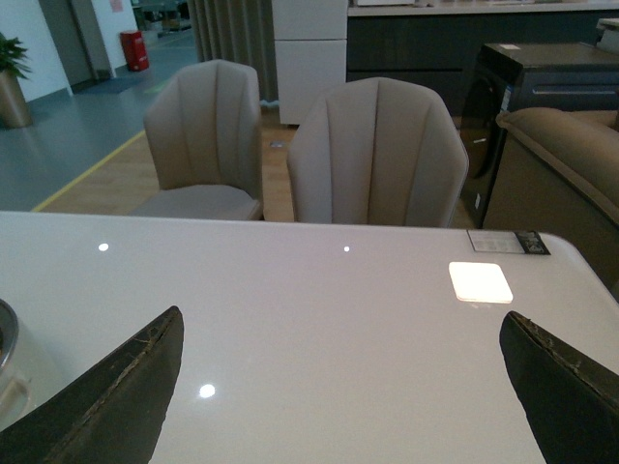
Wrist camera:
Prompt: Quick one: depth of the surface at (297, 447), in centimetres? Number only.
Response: 42

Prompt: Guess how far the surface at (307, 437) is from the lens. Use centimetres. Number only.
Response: 43

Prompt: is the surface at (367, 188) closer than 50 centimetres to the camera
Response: No

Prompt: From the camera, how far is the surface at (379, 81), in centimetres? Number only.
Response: 99

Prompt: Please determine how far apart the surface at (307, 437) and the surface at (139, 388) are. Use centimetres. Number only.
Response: 40

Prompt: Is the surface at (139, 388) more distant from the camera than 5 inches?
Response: No

